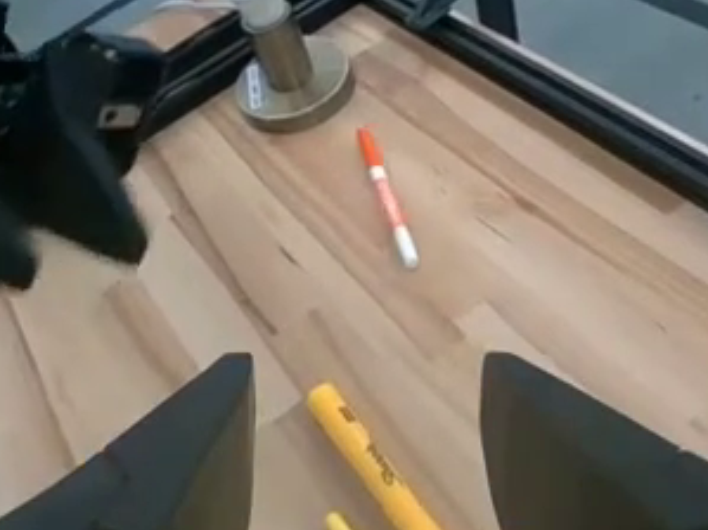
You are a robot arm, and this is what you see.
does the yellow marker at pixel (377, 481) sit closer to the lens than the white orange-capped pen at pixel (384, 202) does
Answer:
yes
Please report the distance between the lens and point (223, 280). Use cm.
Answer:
52.1
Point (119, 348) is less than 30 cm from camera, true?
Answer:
no
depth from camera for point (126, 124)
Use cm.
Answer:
29.1
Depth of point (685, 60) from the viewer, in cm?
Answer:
175.8
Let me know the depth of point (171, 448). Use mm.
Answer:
73
